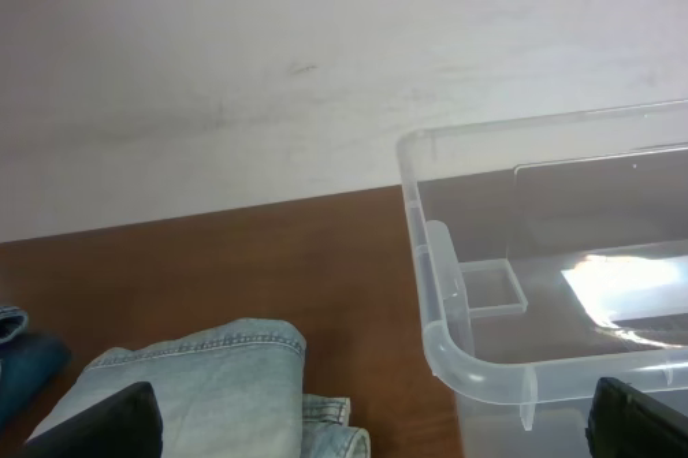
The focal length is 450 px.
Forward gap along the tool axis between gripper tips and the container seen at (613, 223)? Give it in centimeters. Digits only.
29.3
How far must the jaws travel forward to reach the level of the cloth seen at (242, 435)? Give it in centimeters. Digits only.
10.5
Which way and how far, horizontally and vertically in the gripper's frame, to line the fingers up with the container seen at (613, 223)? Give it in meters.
right: 0.209, then down: 0.082
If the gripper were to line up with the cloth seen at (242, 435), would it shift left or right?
left
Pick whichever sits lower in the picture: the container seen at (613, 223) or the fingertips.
the fingertips
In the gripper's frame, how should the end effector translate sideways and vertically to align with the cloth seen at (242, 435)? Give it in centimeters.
left: 7.6, then down: 13.1
